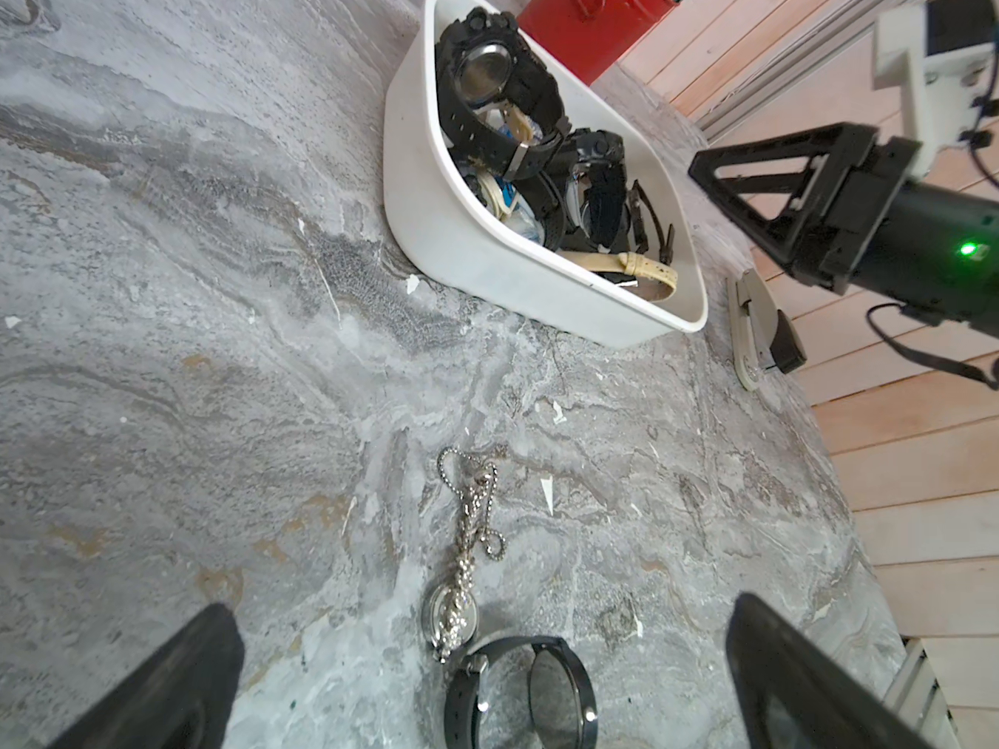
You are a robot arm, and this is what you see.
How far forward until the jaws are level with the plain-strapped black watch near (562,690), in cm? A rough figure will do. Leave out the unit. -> 6
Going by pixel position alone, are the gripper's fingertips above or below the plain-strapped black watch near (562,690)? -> Above
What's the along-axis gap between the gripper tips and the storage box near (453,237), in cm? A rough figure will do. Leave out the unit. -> 17
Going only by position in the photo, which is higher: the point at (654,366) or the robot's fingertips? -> The point at (654,366)
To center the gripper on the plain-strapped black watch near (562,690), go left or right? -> right
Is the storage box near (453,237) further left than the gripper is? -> Yes
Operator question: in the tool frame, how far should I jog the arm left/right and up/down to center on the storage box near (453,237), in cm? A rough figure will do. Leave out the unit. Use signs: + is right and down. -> [-1, -2]
